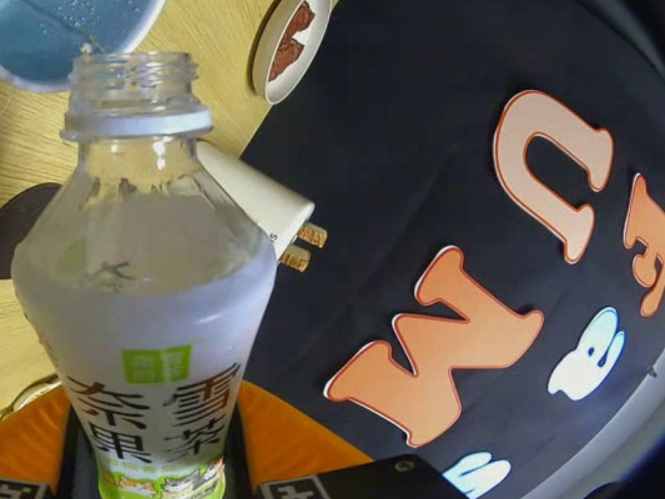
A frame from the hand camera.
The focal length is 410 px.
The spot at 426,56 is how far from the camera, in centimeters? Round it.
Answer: Depth: 70 cm.
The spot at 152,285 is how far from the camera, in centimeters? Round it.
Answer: Depth: 7 cm.
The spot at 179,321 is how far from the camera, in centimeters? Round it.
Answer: Depth: 7 cm.
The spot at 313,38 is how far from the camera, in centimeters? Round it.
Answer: Depth: 53 cm.
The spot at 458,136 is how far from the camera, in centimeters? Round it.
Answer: Depth: 70 cm.
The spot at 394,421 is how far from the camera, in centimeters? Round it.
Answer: Depth: 69 cm.
